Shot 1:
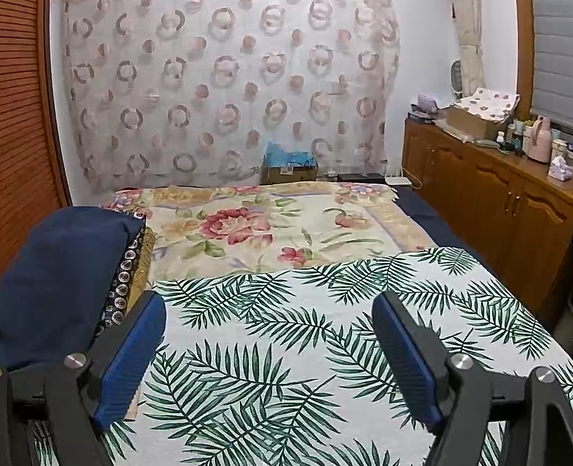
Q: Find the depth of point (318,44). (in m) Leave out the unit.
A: 1.90
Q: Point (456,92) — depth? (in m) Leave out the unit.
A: 2.04
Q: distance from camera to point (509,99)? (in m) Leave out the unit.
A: 1.56
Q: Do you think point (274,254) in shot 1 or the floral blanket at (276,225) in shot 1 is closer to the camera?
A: point (274,254) in shot 1
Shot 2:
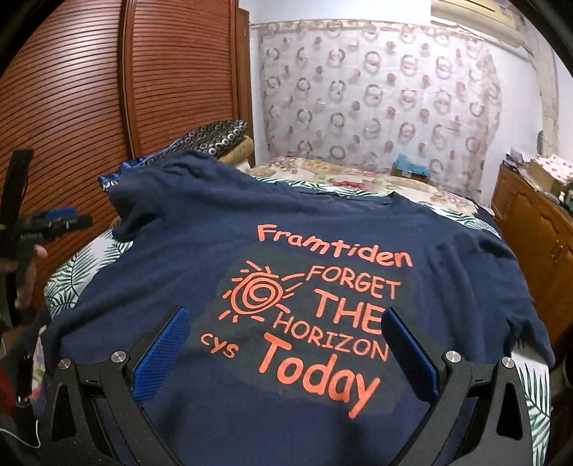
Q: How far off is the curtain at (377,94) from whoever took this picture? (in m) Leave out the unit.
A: 1.72
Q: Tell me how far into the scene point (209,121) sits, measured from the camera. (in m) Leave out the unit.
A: 1.19
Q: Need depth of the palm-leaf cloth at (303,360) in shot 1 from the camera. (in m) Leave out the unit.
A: 0.36
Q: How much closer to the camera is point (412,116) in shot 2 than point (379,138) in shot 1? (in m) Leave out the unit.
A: 0.60
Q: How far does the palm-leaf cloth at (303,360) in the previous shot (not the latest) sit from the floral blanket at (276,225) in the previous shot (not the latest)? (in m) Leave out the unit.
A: 0.89
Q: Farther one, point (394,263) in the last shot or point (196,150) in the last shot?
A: point (196,150) in the last shot
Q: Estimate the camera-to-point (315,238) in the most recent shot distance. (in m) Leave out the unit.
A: 0.30
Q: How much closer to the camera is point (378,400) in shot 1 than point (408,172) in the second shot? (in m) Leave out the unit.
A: 1.42
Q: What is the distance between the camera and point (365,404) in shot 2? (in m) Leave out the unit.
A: 0.13
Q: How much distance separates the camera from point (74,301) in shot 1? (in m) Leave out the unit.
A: 0.30
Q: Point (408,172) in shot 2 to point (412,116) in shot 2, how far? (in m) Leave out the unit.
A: 0.54
